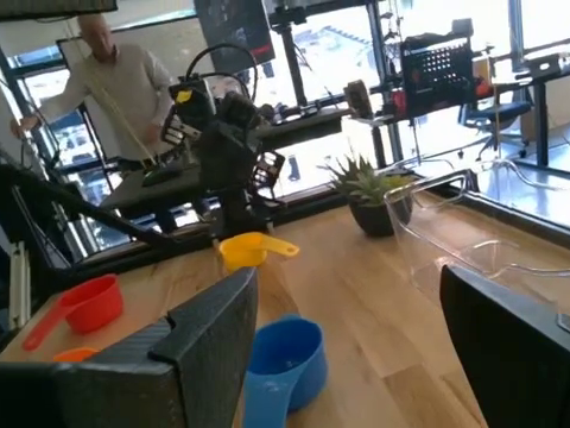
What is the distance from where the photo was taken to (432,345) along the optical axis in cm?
34.5

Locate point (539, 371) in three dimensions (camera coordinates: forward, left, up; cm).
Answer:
(6.3, -4.4, -2.7)

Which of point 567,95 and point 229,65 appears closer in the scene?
point 229,65

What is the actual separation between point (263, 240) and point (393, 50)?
2.314 meters

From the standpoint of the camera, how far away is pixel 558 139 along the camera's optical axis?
354.3 centimetres

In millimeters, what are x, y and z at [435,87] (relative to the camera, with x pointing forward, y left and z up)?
(2387, -965, 811)

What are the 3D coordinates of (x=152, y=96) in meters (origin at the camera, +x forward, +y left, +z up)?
(1.932, 0.640, 0.571)

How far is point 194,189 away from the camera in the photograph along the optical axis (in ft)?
3.676

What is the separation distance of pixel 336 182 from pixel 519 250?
290 millimetres

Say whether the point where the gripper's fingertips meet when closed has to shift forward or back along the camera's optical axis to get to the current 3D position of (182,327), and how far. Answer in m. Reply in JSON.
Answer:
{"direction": "back", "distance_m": 0.038}

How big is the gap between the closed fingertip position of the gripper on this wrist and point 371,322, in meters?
0.317

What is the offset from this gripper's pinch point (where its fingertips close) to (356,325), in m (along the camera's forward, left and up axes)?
(0.296, -0.057, -0.099)

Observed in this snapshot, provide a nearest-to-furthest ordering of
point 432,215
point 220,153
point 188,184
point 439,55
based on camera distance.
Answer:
point 220,153 < point 432,215 < point 188,184 < point 439,55

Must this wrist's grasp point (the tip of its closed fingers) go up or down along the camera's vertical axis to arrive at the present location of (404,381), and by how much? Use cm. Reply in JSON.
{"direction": "down", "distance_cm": 12.2}

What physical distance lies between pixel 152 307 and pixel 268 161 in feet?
0.912

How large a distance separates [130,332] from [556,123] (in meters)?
4.376

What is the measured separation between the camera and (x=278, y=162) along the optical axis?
0.616 meters

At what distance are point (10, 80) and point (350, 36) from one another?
2.921 m

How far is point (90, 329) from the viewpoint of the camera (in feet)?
1.817

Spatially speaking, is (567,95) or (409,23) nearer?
(409,23)

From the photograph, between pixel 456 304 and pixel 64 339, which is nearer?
pixel 456 304

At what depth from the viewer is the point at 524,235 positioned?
47.9 centimetres

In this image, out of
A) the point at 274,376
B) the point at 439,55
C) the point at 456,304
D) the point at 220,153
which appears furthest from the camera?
the point at 439,55

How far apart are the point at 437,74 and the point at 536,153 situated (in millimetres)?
1702

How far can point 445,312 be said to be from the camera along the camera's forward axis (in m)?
0.099

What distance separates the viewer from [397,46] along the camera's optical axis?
2.413 meters

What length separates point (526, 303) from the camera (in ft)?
0.248
